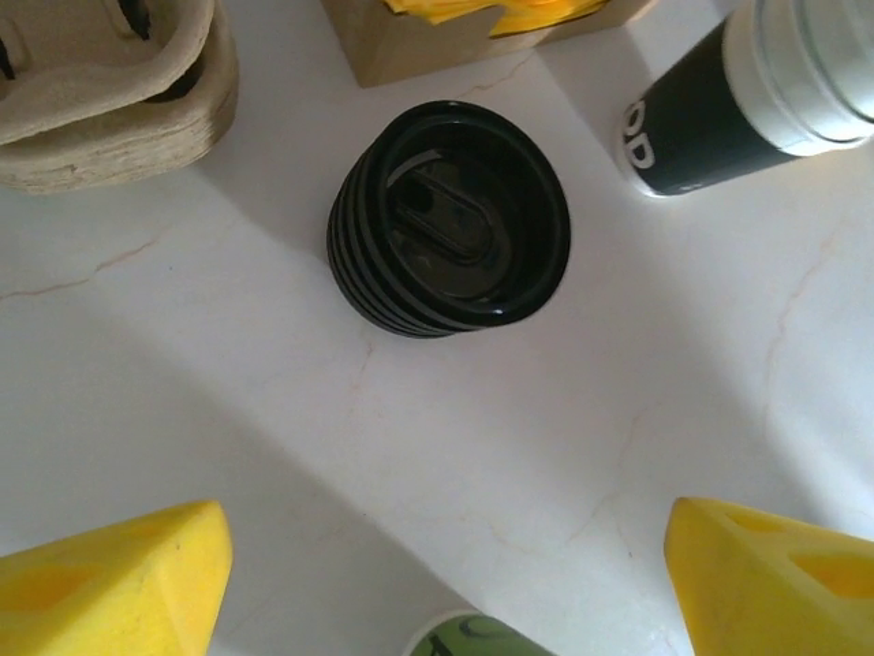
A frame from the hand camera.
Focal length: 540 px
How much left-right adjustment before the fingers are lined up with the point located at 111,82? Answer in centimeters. left by 10 cm
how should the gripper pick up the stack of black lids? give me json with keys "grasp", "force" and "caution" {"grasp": "close the fingers on opposite sides of the stack's outer rims", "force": "gentle", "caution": "the lids look like thin plastic, so don't squeeze hard, and keep the stack upright so they don't come apart"}
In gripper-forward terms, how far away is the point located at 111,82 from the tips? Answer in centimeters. 10 cm
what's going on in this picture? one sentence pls a gripper with yellow fingers is over a pale, veined surface with a stack of black cup lids in the middle, surrounded by stacked cups, brown pulp carriers, a cardboard box with something yellow in it, and part of a green round item at the bottom edge.
